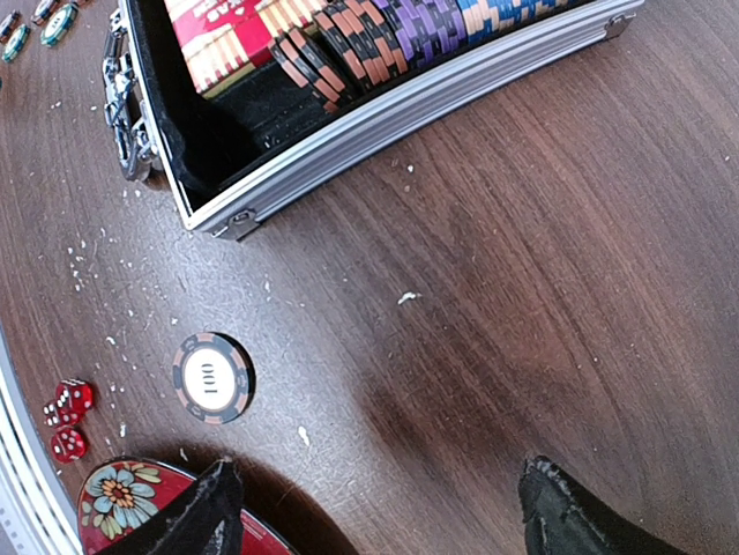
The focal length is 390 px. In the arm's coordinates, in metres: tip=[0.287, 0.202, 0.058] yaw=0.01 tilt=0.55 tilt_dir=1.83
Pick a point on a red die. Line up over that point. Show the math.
Red die: at (67, 442)
Where the gripper would land: (400, 434)
Gap right in the image ≈ -0.181 m
Gap up in the image ≈ -0.027 m
Image right, in the arm's axes = (cos(yaw), sin(yaw)) = (cos(0.01), sin(0.01)) = (1.000, 0.010)
Image up, in the arm's axes = (-sin(yaw), cos(yaw)) = (-0.010, 1.000)
Move = gap right × image right + gap up × image up = -0.181 × (1.000, 0.010) + (-0.027) × (-0.010, 1.000) = (-0.181, -0.029) m
New position = tip + move = (0.287, 0.202) + (-0.181, -0.029) = (0.106, 0.173) m
Length of the move = √((-0.181)² + (-0.029)²) = 0.183 m
Lined up before the move (within 0.02 m)? 0.183 ≥ 0.02, so no
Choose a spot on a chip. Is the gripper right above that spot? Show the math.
Chip: at (211, 370)
Where the gripper would land: (400, 434)
Gap right in the image ≈ -0.079 m
Gap up in the image ≈ 0.023 m
Image right, in the arm's axes = (cos(yaw), sin(yaw)) = (cos(0.01), sin(0.01)) = (1.000, 0.010)
Image up, in the arm's axes = (-sin(yaw), cos(yaw)) = (-0.010, 1.000)
Move = gap right × image right + gap up × image up = -0.079 × (1.000, 0.010) + 0.023 × (-0.010, 1.000) = (-0.079, 0.022) m
New position = tip + move = (0.287, 0.202) + (-0.079, 0.022) = (0.208, 0.224) m
Length of the move = √((-0.079)² + 0.022²) = 0.082 m
Lined up (within 0.02 m)? 0.082 ≥ 0.02, so no
